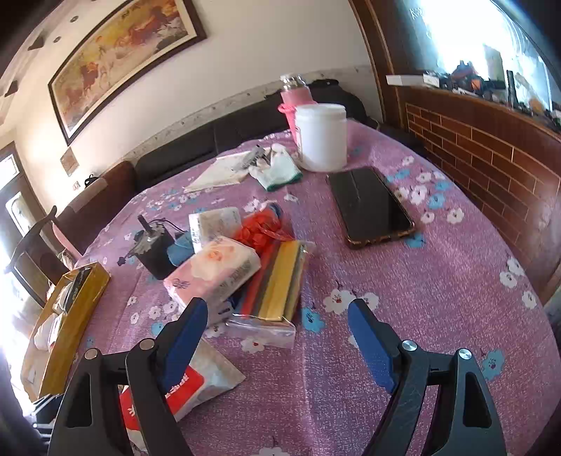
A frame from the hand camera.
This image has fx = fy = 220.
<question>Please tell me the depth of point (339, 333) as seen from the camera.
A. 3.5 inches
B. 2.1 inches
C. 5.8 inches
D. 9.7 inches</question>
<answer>C</answer>
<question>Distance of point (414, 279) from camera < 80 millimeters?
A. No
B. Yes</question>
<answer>A</answer>
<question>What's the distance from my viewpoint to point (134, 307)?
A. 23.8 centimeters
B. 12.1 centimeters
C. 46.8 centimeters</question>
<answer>A</answer>
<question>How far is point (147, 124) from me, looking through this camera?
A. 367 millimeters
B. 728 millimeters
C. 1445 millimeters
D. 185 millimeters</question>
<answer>C</answer>
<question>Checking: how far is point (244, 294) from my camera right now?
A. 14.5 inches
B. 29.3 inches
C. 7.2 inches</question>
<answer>C</answer>
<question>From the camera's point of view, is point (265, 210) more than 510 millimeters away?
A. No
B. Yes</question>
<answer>A</answer>
